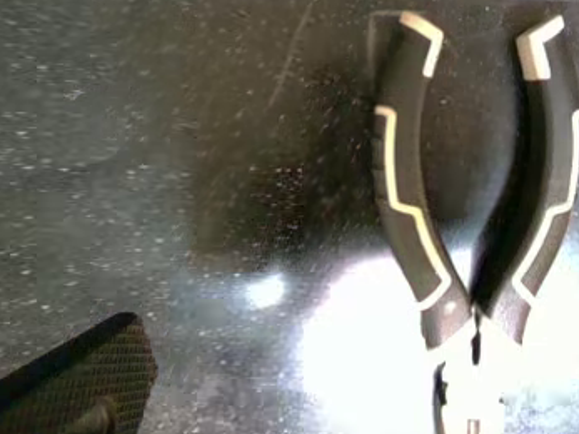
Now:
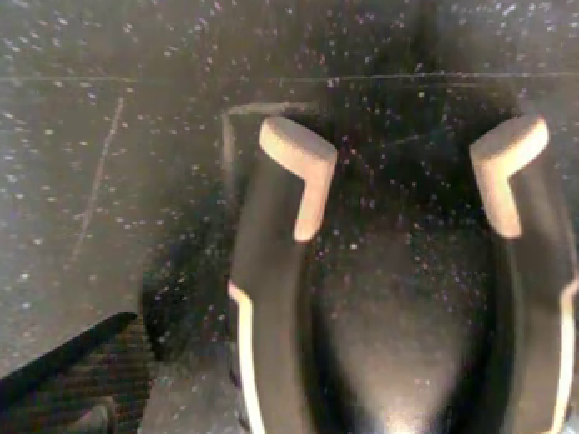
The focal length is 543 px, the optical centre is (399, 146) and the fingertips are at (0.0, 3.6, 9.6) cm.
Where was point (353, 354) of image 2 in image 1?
[441, 172]
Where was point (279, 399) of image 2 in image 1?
[408, 176]
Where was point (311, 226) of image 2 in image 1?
[431, 69]
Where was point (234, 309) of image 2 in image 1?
[382, 121]
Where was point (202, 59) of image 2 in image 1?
out of view
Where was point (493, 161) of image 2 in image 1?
[533, 34]
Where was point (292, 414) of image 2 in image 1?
[416, 186]
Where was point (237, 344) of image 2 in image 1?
[384, 142]
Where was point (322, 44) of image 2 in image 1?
out of view
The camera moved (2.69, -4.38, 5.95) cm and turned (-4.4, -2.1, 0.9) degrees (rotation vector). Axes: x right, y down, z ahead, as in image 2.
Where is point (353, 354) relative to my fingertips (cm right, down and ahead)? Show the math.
Match in image 1: (441, 172)
Lens distortion: small
With the camera's turn undone = (441, 172) rotated by (4.4, 2.1, -0.9) degrees = (461, 129)
Parallax in y = 129 - 354 = -225 px
Pixels from centre = 129 - 146 = -17 px
Depth = (focal length · move down - pixels from centre · move ahead) / parallax = (543 · (-4.38) - (-17) · 5.95) / (-225) = (-2378.34 - (-101.15)) / (-225) = -2277.19 / (-225) = 10.1 cm
Right of the camera = (x - centre x) · depth / focal length = (353 - 399) · 10.1 / 543 = -0.9 cm
Down from the camera = (y - centre y) · depth / focal length = (354 - 146) · 10.1 / 543 = 3.9 cm
From the fingertips = (right, down, depth) - fingertips = (-0.9, 3.9, 10.1) - (0.0, 3.6, 9.6) = (-0.9, 0.3, 0.5) cm
Between the fingers? yes
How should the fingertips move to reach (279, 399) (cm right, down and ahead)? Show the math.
Match in image 1: (408, 176)
Lens distortion: small
With the camera's turn undone = (408, 176) rotated by (4.4, 2.1, -0.9) degrees = (428, 134)
Parallax in y = 134 - 399 = -265 px
Pixels from centre = 134 - 146 = -12 px
Depth = (focal length · move down - pixels from centre · move ahead) / parallax = (543 · (-4.38) - (-12) · 5.95) / (-265) = (-2378.34 - (-71.4)) / (-265) = -2306.94 / (-265) = 8.7 cm
Right of the camera = (x - centre x) · depth / focal length = (279 - 399) · 8.7 / 543 = -1.9 cm
Down from the camera = (y - centre y) · depth / focal length = (399 - 146) · 8.7 / 543 = 4.1 cm
From the fingertips = (right, down, depth) - fingertips = (-1.9, 4.1, 8.7) - (0.0, 3.6, 9.6) = (-1.9, 0.5, -0.9) cm
Between the fingers? yes
